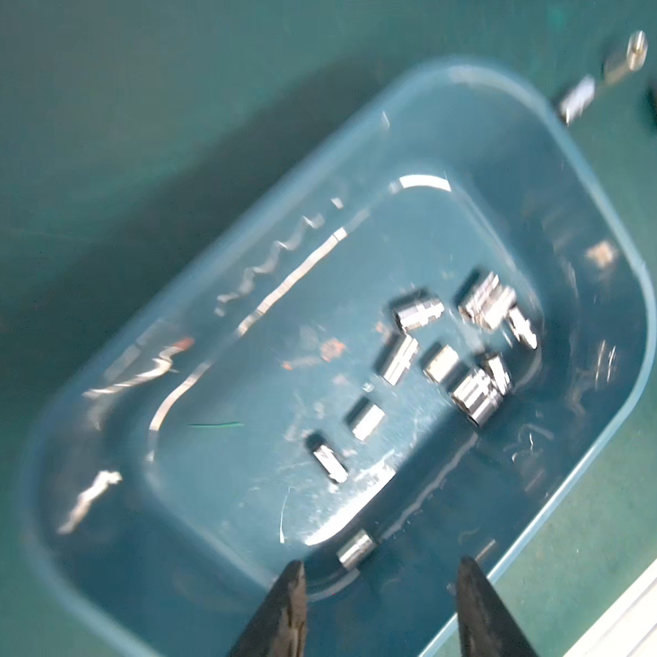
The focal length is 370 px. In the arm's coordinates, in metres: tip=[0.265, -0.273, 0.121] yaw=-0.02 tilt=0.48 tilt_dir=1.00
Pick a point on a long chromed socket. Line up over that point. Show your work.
Long chromed socket: at (404, 352)
Going straight down, the gripper lands at: (331, 430)
Error right in the picture: about 0.040 m
Error up in the picture: about 0.039 m
Picture right, in the arm's axes = (cos(yaw), sin(yaw)) = (cos(-0.02), sin(-0.02)) = (1.000, -0.020)
Picture up, in the arm's axes = (-sin(yaw), cos(yaw)) = (0.020, 1.000)
Move = error right * picture right + error up * picture up = 0.040 * (1.000, -0.020) + 0.039 * (0.020, 1.000) = (0.041, 0.038) m
Goal = tip + move = (0.265, -0.273) + (0.041, 0.038) = (0.306, -0.235) m
Length of the move = sqrt(0.041^2 + 0.038^2) = 0.056 m
Already lined up (within 0.02 m)? 0.056 >= 0.02, so no
